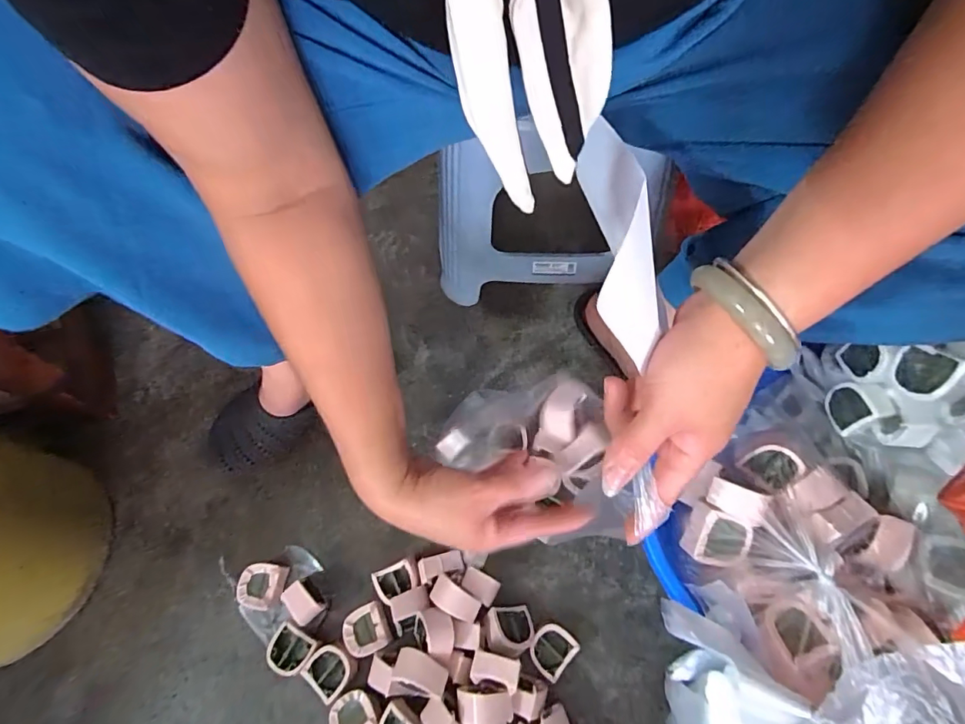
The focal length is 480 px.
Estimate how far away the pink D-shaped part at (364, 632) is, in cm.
51.8
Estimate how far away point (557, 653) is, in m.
0.492
